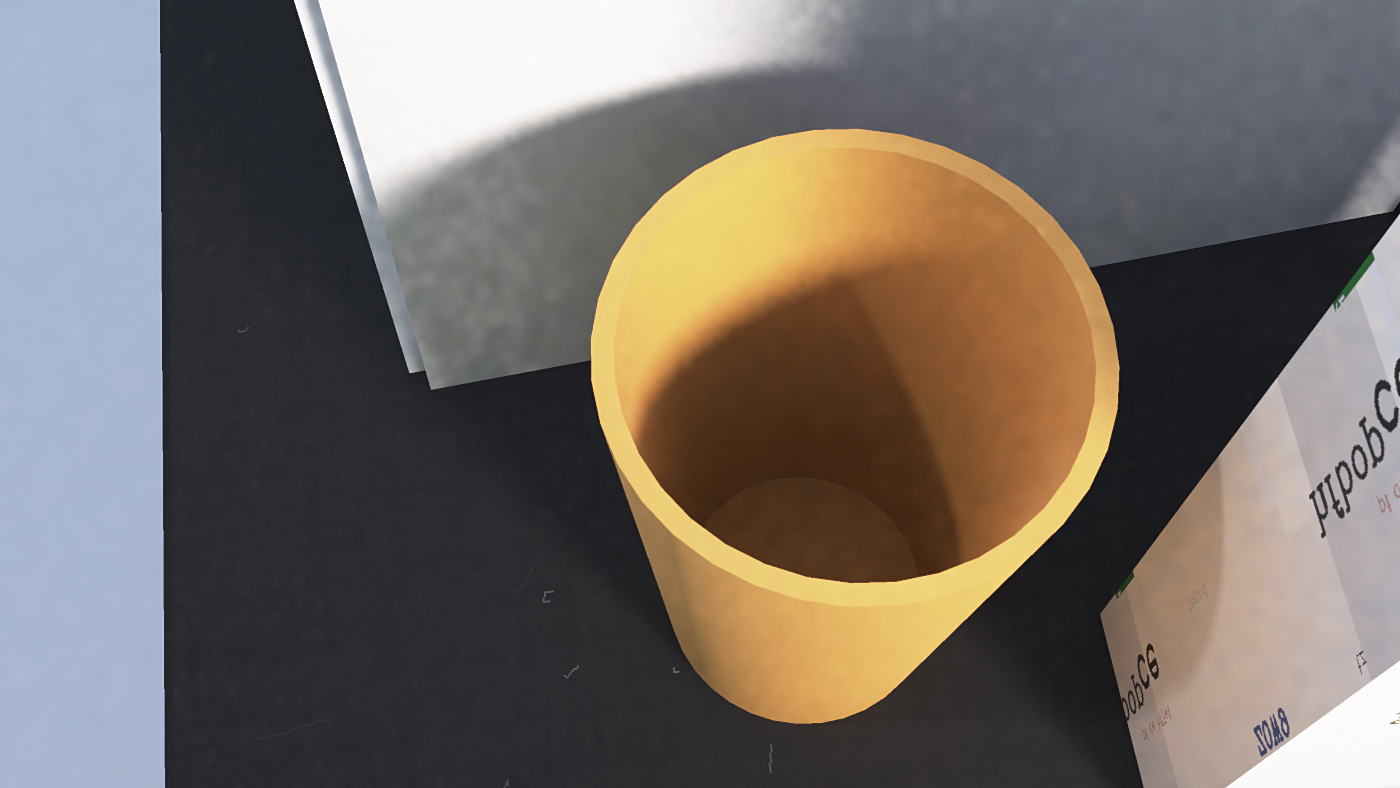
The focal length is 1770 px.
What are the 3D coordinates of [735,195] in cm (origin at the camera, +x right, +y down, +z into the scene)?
(0.5, -2.7, 24.4)

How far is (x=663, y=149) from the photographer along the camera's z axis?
0.276m

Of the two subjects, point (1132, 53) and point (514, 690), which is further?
point (514, 690)

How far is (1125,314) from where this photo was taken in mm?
345

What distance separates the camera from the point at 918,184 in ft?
0.807

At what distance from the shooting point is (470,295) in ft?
1.001

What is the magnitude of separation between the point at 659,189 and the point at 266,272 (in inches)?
3.85

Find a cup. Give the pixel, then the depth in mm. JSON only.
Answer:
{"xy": [845, 406], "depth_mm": 301}

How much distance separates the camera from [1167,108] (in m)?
0.298

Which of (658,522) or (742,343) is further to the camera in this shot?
(742,343)

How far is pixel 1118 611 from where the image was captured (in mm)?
307

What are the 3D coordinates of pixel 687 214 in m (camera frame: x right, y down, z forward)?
(-0.002, -0.024, 0.240)

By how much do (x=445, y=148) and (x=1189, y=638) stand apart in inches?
5.33

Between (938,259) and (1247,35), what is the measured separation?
0.069m

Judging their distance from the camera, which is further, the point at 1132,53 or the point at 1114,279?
the point at 1114,279

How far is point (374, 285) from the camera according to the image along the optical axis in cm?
34.4

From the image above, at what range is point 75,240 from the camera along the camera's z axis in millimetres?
1165

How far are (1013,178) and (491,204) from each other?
9.3 cm
